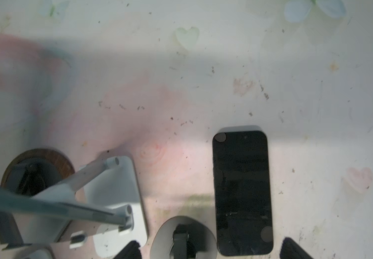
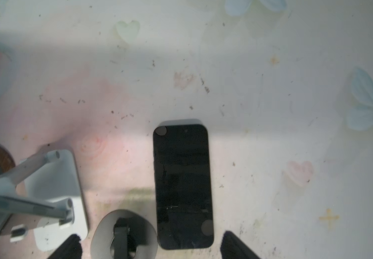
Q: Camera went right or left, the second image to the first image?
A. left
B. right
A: A.
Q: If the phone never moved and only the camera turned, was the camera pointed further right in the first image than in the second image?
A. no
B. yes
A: A.
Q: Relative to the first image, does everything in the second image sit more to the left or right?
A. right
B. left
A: B.
